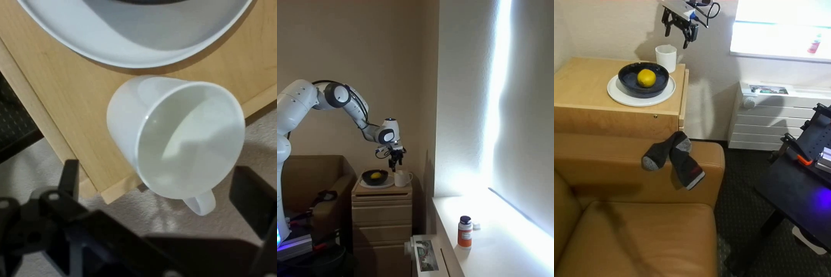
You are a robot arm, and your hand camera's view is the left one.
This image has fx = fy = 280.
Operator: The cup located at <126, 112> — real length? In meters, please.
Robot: It's 0.12 m long.
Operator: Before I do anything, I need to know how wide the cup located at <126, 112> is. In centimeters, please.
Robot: Maybe 9 cm.
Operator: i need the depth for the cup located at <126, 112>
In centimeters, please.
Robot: I'd say 23 cm.
